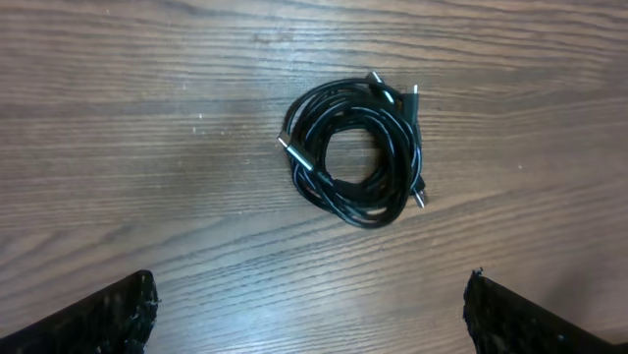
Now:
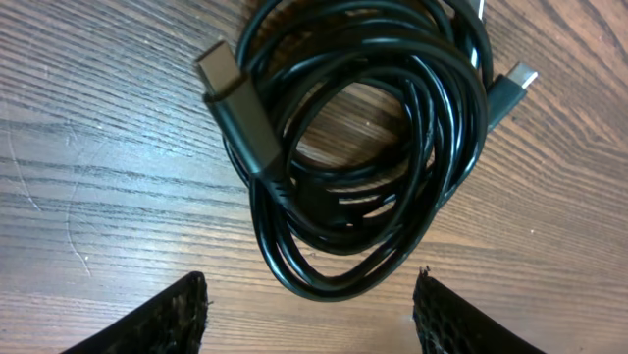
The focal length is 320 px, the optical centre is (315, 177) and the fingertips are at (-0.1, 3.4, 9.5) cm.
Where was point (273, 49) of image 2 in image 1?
[301, 129]
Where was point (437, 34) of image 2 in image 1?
[363, 97]
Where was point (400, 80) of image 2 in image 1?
[359, 120]
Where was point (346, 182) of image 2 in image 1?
[371, 185]
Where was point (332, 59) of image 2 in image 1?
[322, 122]
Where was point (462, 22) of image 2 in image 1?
[374, 85]
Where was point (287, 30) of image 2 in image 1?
[304, 121]
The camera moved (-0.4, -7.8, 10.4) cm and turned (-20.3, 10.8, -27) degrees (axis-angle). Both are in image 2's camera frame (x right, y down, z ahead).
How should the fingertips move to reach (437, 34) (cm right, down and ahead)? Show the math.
Match in image 1: (363, 97)
Lens distortion: small
With the camera's turn undone = (363, 97) rotated by (20.3, -10.8, 27) degrees = (370, -11)
Disparity in x = 370 - 437 = -67 px
Pixels from centre = 370 - 315 = 55 px
Depth = (focal length · move right - pixels from centre · move ahead) / disparity = (320 · (-0.4) - 55 · 10.4) / (-67) = (-128 - 572) / (-67) = -700 / (-67) = 10.4 cm
Right of the camera = (x - centre x) · depth / focal length = (437 - 315) · 10.4 / 320 = 4.0 cm
Down from the camera = (y - centre y) · depth / focal length = (34 - 177) · 10.4 / 320 = -4.6 cm
Offset = (right, down, depth) - fingertips = (4.0, -4.6, 10.4) - (-0.1, 3.4, 9.5) = (4.1, -8.0, 0.9) cm
Would closing now pinch that exact spot? no
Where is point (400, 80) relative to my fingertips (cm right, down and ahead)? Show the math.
Match in image 1: (359, 120)
Lens distortion: small
With the camera's turn undone = (359, 120) rotated by (20.3, -10.8, 27) degrees = (353, 12)
Disparity in y = 12 - 80 = -68 px
Pixels from centre = 12 - 177 = -165 px
Depth = (focal length · move down - pixels from centre · move ahead) / disparity = (320 · (-7.8) - (-165) · 10.4) / (-68) = (-2496 - (-1716)) / (-68) = -780 / (-68) = 11.5 cm
Right of the camera = (x - centre x) · depth / focal length = (400 - 315) · 11.5 / 320 = 3.1 cm
Down from the camera = (y - centre y) · depth / focal length = (80 - 177) · 11.5 / 320 = -3.5 cm
Offset = (right, down, depth) - fingertips = (3.1, -3.5, 11.5) - (-0.1, 3.4, 9.5) = (3.2, -6.9, 2.0) cm
Would closing now pinch that exact spot? no
